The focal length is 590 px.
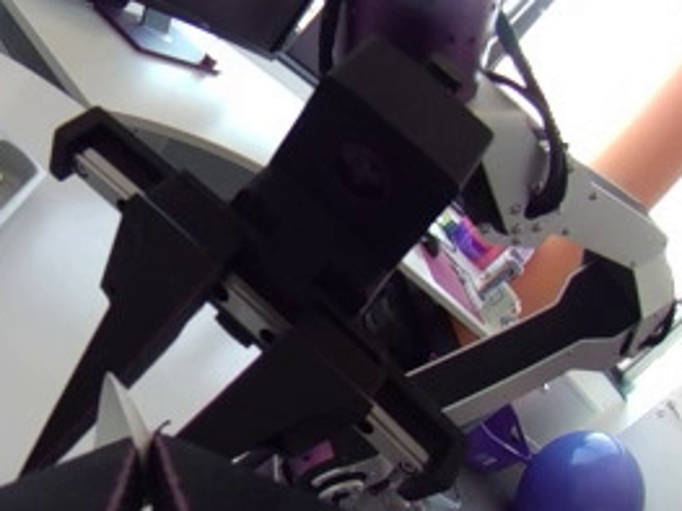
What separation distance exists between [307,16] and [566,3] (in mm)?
1398

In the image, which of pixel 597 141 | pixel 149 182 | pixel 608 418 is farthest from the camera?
pixel 608 418

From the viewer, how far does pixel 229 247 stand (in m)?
0.159

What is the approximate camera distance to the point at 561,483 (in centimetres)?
256.8

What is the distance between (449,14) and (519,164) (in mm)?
98

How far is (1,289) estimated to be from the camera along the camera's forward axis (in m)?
0.455

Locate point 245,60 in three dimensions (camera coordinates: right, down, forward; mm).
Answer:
(-289, -647, 1868)

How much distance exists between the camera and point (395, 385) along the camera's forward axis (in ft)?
0.563

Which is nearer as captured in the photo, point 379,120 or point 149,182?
point 379,120

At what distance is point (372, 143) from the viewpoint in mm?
141

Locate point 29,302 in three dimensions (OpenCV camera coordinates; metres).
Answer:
(-0.277, 0.041, 0.472)

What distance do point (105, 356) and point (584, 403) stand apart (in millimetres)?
3606

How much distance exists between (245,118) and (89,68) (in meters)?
0.493

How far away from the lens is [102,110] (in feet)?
0.562

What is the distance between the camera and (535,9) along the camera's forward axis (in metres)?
2.337

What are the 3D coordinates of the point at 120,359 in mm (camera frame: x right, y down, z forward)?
(-53, 25, 134)

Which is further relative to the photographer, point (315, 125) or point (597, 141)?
point (597, 141)

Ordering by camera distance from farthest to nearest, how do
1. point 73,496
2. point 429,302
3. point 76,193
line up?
point 429,302 → point 76,193 → point 73,496

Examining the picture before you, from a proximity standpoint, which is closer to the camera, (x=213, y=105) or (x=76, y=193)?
(x=76, y=193)

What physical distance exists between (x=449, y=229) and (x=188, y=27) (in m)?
1.210

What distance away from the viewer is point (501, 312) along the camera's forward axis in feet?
5.941

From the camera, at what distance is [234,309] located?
0.175 meters

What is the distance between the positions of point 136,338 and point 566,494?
286.3 cm
